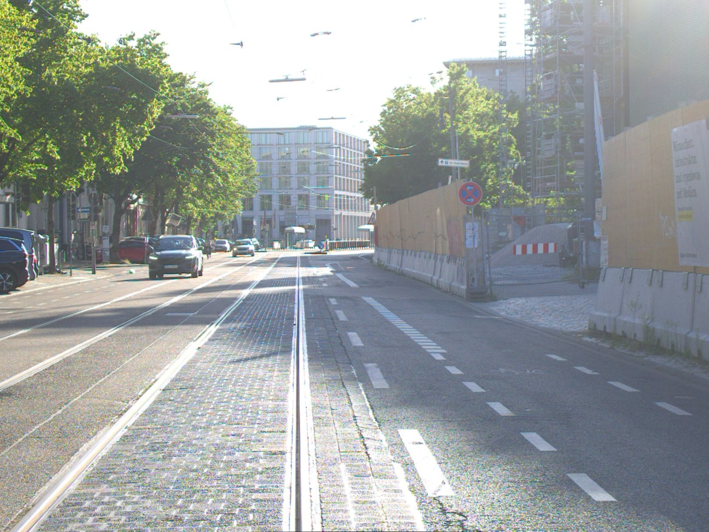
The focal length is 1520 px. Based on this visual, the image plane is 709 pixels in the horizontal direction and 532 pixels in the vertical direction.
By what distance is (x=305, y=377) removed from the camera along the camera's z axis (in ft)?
51.6

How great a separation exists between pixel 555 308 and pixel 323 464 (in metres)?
21.3

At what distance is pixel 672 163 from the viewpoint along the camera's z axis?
1994cm

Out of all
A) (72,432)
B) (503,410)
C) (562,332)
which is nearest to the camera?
(72,432)

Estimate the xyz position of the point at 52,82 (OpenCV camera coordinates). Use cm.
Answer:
(-951, -572, 4777)

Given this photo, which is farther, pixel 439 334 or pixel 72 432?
pixel 439 334

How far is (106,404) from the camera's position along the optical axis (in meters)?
13.4

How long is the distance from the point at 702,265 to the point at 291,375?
19.2ft

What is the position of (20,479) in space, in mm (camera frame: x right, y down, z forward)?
(-2079, 1317, 9462)

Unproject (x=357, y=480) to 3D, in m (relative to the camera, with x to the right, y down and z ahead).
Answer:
(0.02, 1.29, 9.21)

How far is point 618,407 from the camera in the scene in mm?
12827

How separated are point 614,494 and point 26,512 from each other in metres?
3.30

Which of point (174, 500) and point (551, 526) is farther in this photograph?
point (174, 500)

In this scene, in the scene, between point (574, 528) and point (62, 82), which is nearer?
point (574, 528)

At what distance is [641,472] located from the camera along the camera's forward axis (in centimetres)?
952

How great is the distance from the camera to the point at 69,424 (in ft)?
39.6

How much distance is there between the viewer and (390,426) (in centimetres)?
1184

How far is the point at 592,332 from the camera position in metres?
23.7

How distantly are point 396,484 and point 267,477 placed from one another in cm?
81

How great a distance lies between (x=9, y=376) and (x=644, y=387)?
666 cm

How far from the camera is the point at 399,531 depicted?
7606 millimetres

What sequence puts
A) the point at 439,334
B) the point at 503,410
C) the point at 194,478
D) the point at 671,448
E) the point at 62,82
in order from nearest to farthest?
the point at 194,478
the point at 671,448
the point at 503,410
the point at 439,334
the point at 62,82

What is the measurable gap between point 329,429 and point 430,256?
1727 inches
